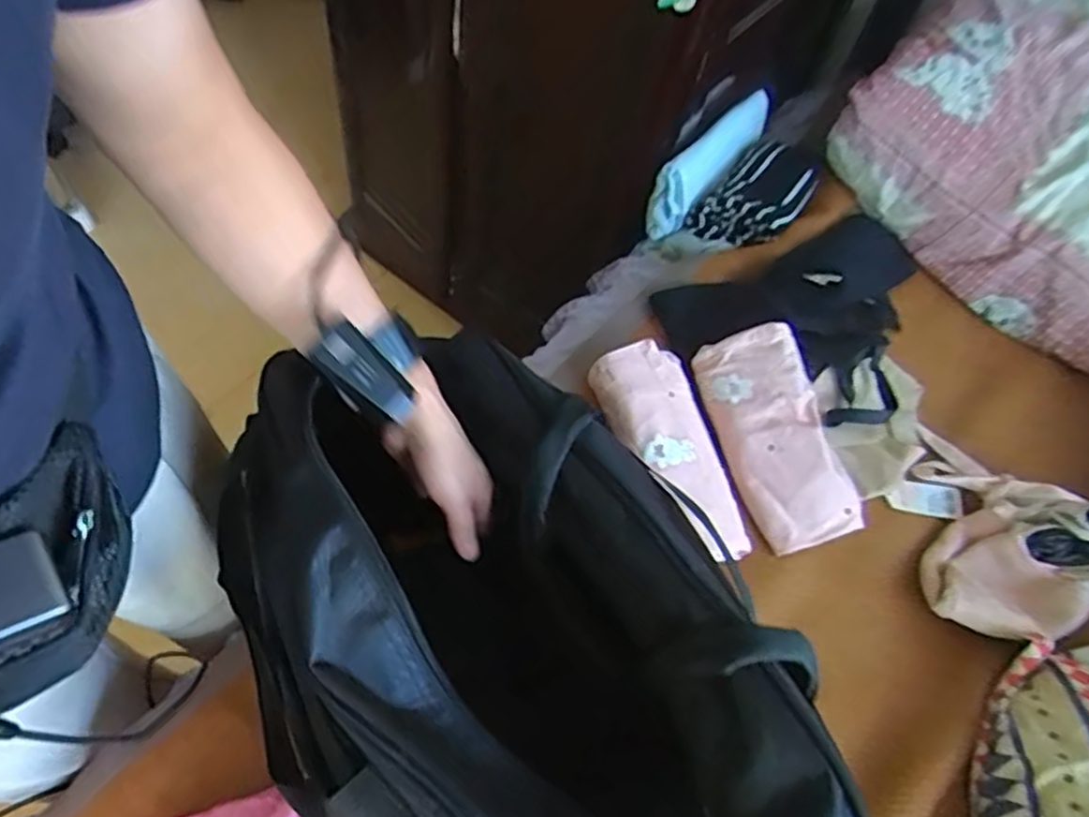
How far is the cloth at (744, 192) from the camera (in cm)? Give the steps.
Opposite edges: (806, 147), (714, 244)
True size ≈ 19.1 cm
Apparent size = √((806 − 714)² + (244 − 147)²) = 134 px
Focal length ≈ 720 px
Distance from the camera = focal length × true size ÷ apparent size = 720 × 19.1 ÷ 134 = 102.6 cm
